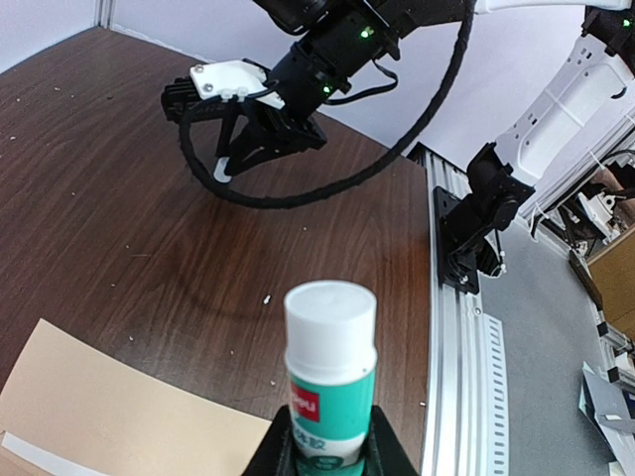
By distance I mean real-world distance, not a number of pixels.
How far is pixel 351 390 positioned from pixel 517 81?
2.057 feet

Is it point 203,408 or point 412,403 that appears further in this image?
point 412,403

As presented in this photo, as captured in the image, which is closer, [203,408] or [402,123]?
[203,408]

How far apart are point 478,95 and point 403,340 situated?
45.7 centimetres

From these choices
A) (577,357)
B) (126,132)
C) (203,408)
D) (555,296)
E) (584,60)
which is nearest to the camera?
(203,408)

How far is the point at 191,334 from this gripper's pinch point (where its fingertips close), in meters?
0.190

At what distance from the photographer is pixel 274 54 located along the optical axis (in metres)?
0.526

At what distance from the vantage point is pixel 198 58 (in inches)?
21.12

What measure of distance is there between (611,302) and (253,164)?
8.947 ft

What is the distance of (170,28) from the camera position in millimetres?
504

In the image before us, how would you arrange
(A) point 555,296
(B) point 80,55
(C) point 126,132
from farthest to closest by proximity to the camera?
(A) point 555,296 > (B) point 80,55 > (C) point 126,132

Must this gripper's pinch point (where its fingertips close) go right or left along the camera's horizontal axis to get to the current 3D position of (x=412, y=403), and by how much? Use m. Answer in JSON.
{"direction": "right", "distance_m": 0.082}

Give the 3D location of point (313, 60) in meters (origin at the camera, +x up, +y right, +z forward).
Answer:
(0.152, -0.011, 0.244)

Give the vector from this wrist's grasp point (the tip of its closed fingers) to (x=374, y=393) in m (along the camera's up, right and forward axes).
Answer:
(-0.081, 0.043, 0.192)

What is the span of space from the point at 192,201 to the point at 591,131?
696 mm

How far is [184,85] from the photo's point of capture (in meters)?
0.220

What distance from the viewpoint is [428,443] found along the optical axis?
273 mm

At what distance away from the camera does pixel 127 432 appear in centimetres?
18.2

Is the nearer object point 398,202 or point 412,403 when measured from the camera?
point 412,403

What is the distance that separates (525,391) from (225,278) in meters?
0.396

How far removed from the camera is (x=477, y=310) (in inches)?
16.07

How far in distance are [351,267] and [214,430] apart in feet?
0.718

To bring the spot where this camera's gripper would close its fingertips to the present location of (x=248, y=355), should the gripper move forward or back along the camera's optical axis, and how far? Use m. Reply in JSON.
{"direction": "forward", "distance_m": 0.166}

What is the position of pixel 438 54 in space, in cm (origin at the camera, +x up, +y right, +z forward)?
(32.6, 18.8, 47.8)

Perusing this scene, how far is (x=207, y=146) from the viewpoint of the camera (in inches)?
14.85

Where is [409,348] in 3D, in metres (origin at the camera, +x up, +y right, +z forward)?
(-0.106, 0.087, 0.332)

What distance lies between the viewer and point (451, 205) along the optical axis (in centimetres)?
51.7
